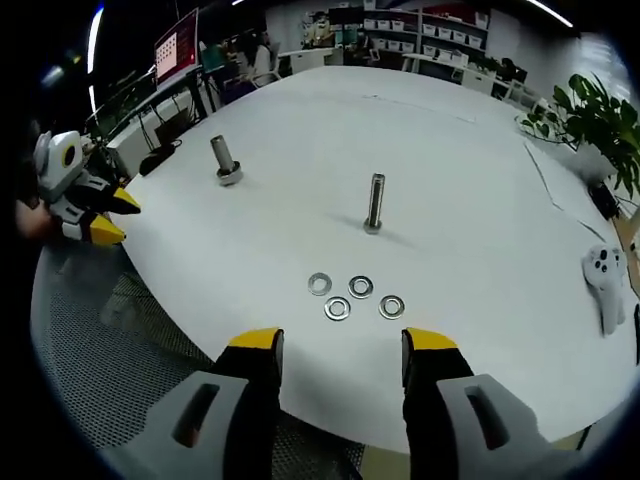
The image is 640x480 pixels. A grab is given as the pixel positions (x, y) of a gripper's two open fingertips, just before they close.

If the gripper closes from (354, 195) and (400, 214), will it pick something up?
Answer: Yes

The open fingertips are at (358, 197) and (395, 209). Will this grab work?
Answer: Yes

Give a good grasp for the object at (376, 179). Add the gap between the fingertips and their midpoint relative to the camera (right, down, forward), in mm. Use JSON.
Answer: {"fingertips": [[364, 197], [387, 213]], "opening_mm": 26, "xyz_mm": [35, -29, 172]}

